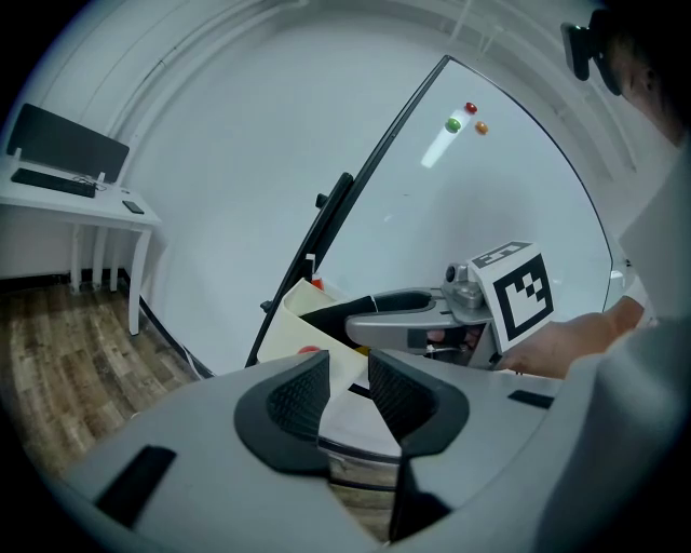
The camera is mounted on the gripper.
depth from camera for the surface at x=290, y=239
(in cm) Around 25.8 centimeters
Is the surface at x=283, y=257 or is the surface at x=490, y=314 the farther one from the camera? The surface at x=283, y=257
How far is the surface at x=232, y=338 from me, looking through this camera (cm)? Around 27.9 centimeters
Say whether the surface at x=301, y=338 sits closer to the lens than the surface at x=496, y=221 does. Yes
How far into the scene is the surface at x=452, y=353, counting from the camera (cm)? Around 12.6 centimeters
